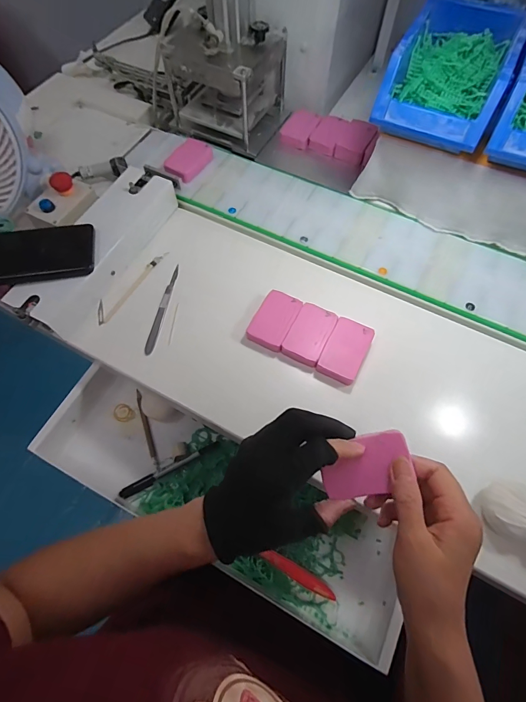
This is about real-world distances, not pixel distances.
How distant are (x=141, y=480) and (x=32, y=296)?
0.264 metres

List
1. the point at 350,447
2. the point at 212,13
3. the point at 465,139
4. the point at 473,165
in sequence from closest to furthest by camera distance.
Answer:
the point at 350,447, the point at 465,139, the point at 473,165, the point at 212,13

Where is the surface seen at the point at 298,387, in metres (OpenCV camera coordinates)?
(0.042, 0.043, 0.440)

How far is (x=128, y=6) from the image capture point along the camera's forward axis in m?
1.083

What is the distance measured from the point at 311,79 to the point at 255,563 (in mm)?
711

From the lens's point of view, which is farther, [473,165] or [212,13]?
[212,13]

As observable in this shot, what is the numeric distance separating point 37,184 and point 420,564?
0.639 m

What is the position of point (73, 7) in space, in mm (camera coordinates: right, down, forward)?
(-586, -1062, 1122)

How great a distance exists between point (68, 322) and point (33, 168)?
0.243 m

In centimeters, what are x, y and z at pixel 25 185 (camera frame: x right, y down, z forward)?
(-33.5, -23.3, 51.3)

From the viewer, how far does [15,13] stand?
1.125 meters

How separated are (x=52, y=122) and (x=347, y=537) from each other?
0.829 meters

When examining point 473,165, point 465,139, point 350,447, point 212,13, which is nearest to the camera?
point 350,447

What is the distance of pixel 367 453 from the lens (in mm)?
299

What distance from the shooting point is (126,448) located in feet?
1.653

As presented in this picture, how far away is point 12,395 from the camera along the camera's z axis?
1.408 metres

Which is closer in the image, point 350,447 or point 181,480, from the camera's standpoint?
point 350,447

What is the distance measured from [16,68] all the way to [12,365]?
1019mm

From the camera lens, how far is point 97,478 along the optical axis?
0.480 m

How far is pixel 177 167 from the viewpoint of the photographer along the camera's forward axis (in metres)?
0.550

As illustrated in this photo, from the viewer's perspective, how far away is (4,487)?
1.437 metres

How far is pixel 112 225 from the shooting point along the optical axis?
47.4cm

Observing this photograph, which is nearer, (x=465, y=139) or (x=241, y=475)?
(x=241, y=475)
